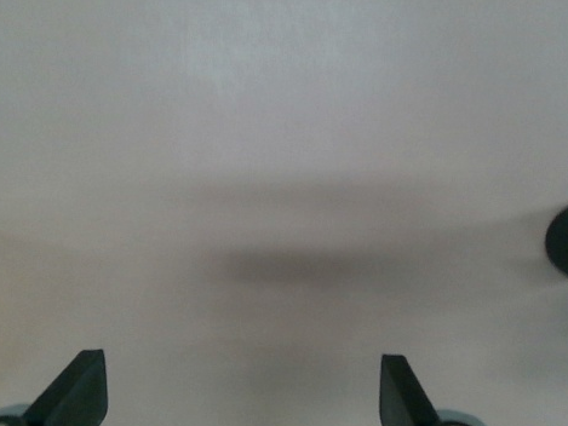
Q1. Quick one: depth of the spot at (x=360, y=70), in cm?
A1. 49.4 cm

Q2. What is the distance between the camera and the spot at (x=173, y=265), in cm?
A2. 54.9 cm

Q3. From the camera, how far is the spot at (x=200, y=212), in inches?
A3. 21.0 in

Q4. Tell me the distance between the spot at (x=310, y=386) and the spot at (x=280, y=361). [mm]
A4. 51 mm

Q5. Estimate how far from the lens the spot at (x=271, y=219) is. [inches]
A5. 21.1 in

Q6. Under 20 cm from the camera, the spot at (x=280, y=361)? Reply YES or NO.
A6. NO

